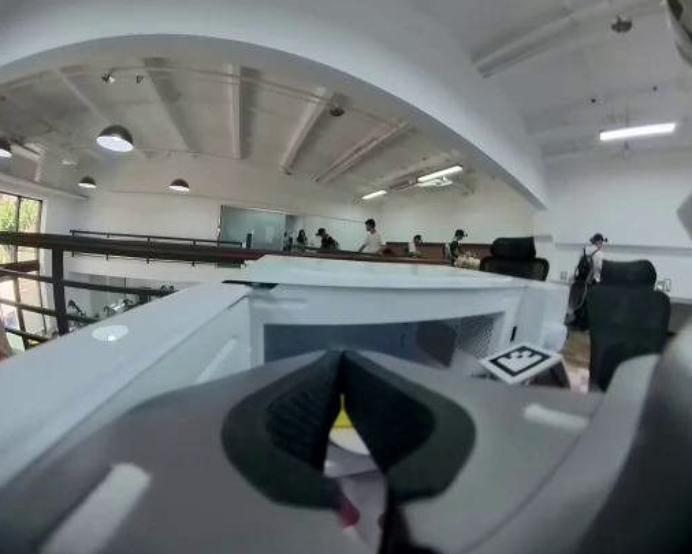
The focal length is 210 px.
Q: Looking at this photo, would you say the point at [509, 240] is nearer to the camera than the point at [379, 167]? True or false?
A: true
Q: In this image, which is closer: the point at [249, 140] or the point at [249, 345]?
A: point at [249, 345]
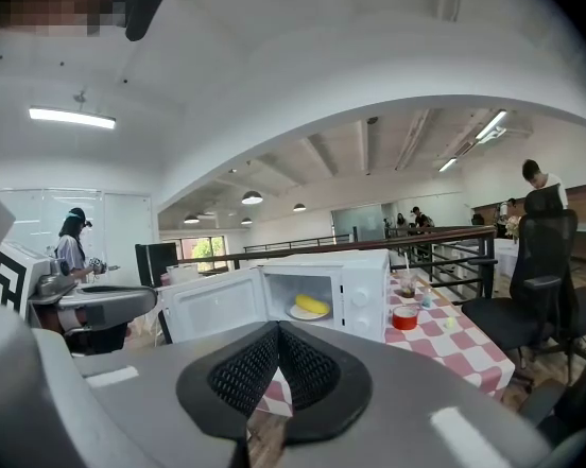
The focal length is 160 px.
Q: Looking at this photo, would you say the point at [362, 275] is nearer to the camera than the point at [173, 124]? True or false?
A: true
Q: In this image, which is closer: the point at [148, 191] or the point at [277, 360]?
A: point at [277, 360]
